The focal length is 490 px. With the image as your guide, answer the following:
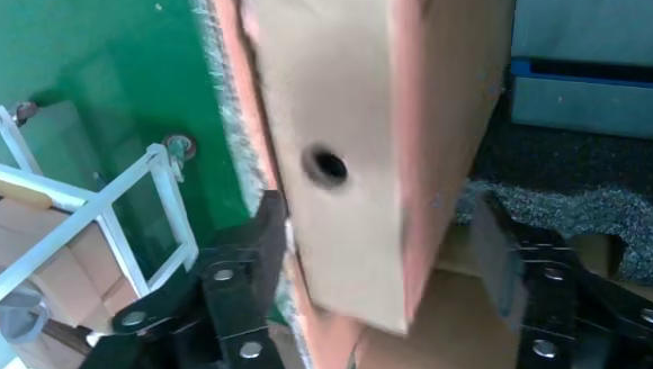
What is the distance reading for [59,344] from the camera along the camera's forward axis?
1.639 meters

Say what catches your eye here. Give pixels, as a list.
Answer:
- small box (359, 134)

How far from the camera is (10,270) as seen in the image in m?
1.058

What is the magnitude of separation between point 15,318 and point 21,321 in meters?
0.017

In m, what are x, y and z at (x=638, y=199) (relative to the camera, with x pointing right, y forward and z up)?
(0.189, 0.289, -0.009)

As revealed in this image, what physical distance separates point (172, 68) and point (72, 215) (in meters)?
0.499

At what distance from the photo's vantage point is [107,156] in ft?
6.137

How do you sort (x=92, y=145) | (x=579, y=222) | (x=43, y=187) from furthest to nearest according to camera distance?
(x=92, y=145) → (x=43, y=187) → (x=579, y=222)

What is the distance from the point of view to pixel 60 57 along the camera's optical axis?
161.3 cm

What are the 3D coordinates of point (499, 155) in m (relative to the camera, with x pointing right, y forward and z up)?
(0.121, 0.338, 0.020)

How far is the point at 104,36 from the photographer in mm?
1459

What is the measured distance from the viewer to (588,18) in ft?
1.046

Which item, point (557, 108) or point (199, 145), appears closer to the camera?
point (557, 108)

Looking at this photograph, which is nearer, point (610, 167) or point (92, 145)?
point (610, 167)

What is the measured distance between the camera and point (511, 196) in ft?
1.037

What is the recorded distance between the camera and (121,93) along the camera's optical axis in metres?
1.593

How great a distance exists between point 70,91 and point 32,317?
2.770 ft

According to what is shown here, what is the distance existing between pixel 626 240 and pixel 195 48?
1229 mm
